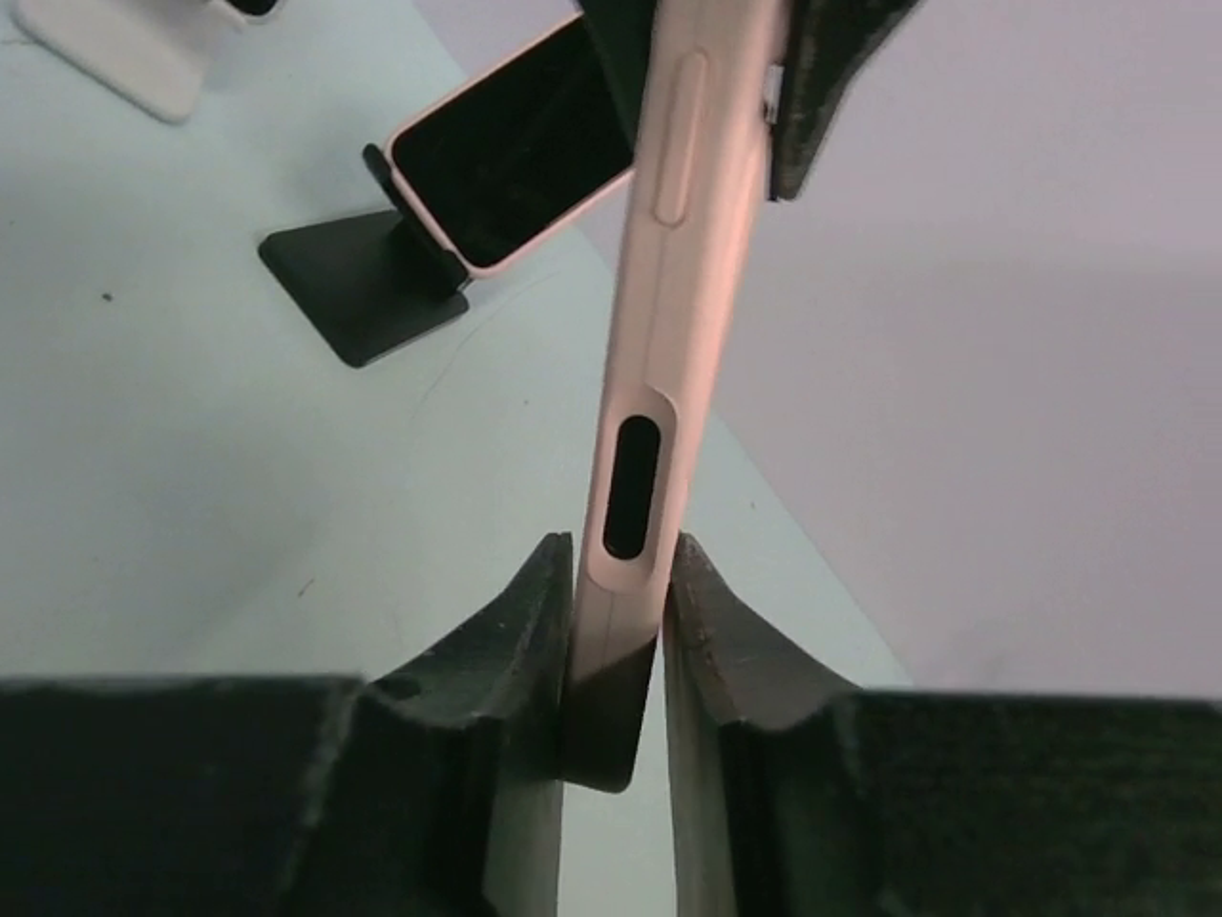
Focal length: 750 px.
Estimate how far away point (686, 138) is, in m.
0.083
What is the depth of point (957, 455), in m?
0.649
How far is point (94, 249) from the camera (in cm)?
26.6
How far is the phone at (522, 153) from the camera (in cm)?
33.3
